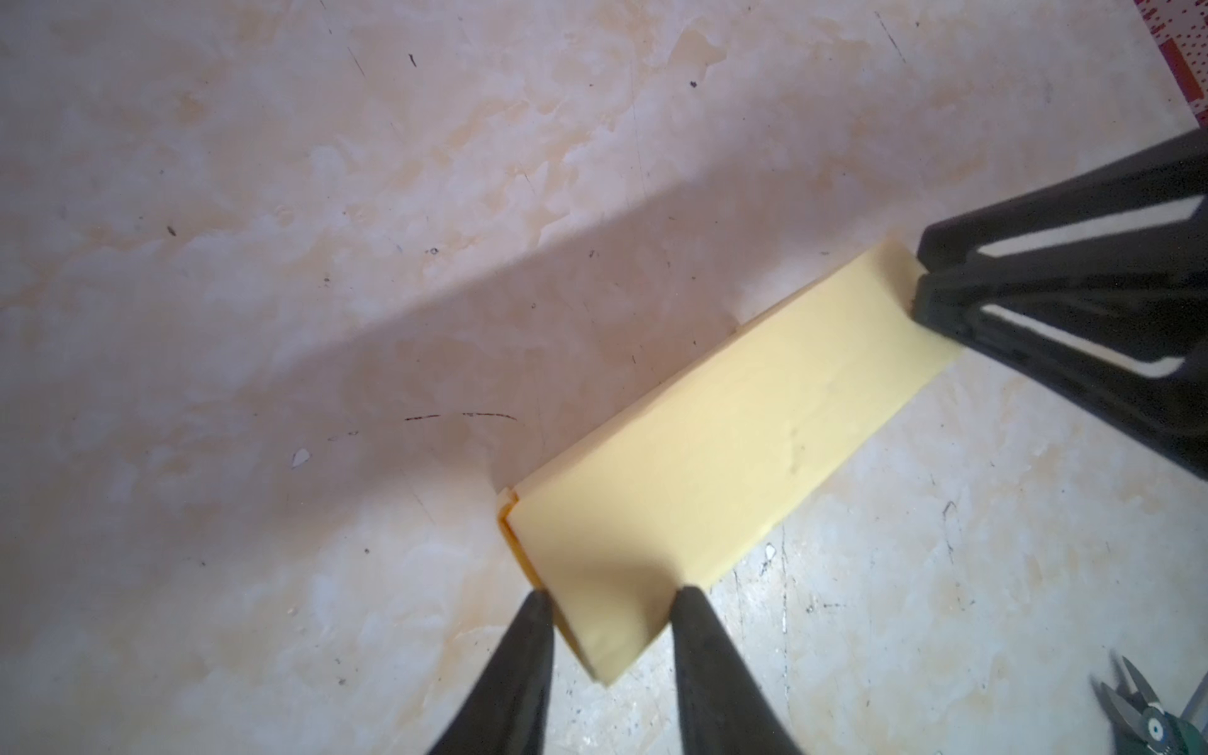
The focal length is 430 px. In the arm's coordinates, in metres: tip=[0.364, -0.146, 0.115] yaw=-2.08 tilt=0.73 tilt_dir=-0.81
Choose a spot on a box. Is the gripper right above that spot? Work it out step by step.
Box: at (720, 445)
Spot straight below the gripper: (611, 613)
Offset right in the picture ≈ 0.031 m
Offset up in the picture ≈ 0.035 m
Picture right, in the arm's axes = (cos(yaw), sin(yaw)) = (cos(-2.08), sin(-2.08)) = (-0.487, -0.873)
Picture up, in the arm's axes = (-sin(yaw), cos(yaw)) = (0.873, -0.487)
Move = offset right * picture right + offset up * picture up = 0.031 * (-0.487, -0.873) + 0.035 * (0.873, -0.487) = (0.015, -0.044) m
Target = tip + move = (0.364, -0.146) + (0.015, -0.044) = (0.379, -0.190) m
Length of the move = sqrt(0.015^2 + (-0.044)^2) = 0.046 m
Lined up (within 0.02 m)? 0.046 >= 0.02, so no
